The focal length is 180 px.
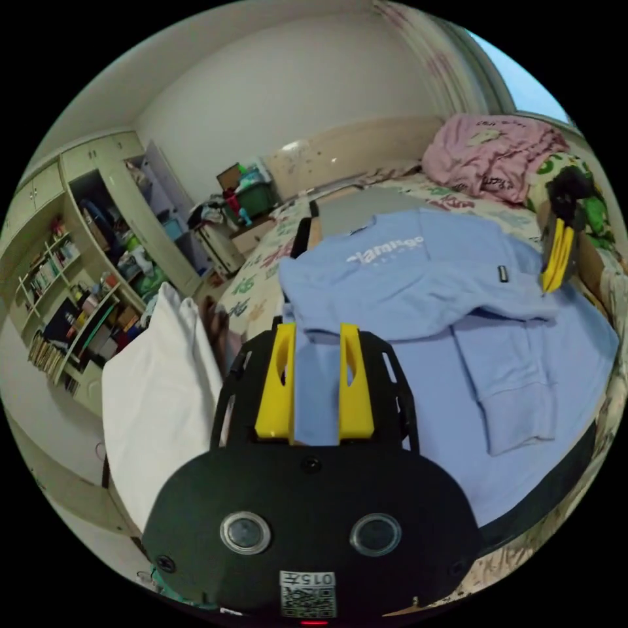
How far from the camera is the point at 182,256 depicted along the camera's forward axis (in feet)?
5.48

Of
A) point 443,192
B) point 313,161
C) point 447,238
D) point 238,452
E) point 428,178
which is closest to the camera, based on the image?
point 238,452

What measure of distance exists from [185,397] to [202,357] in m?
0.06

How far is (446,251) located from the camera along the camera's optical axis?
11.24 inches

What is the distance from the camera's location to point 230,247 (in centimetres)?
163.1

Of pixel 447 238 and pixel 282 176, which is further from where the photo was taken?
pixel 282 176

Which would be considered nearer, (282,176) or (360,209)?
(360,209)

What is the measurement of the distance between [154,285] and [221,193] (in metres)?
1.17

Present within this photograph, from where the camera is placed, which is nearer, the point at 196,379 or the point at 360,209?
the point at 196,379

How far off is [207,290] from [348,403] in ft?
7.26

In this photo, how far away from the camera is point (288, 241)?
0.70 meters

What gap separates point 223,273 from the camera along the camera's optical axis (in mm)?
1791

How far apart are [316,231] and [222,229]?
1.42 m

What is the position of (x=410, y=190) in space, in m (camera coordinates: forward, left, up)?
(0.671, -0.446, 0.618)

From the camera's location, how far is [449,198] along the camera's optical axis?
482mm

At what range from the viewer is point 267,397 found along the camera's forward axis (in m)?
0.07

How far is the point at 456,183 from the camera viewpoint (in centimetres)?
51.0

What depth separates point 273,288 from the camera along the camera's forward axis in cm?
44.3

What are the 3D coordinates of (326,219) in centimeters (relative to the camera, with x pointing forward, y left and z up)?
(71.4, -4.2, 43.4)

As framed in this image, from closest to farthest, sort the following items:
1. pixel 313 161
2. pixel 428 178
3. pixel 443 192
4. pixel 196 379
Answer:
1. pixel 196 379
2. pixel 443 192
3. pixel 428 178
4. pixel 313 161

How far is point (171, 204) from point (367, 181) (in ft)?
7.32

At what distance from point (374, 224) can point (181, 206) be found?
2.37 meters

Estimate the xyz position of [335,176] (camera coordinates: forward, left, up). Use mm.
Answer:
(1370, -174, 1318)
